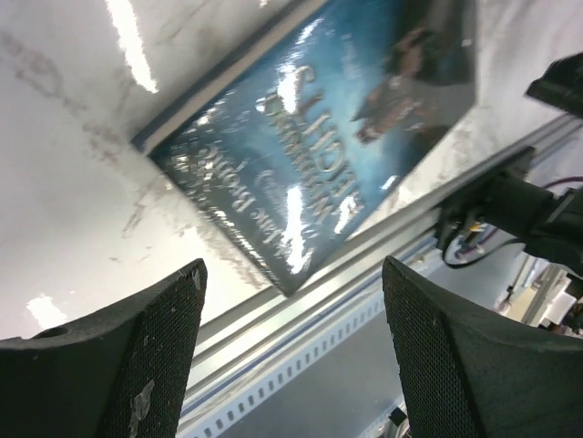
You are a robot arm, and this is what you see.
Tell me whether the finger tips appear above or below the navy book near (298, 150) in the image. below
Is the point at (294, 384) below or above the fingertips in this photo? below
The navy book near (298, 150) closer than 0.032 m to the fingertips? no
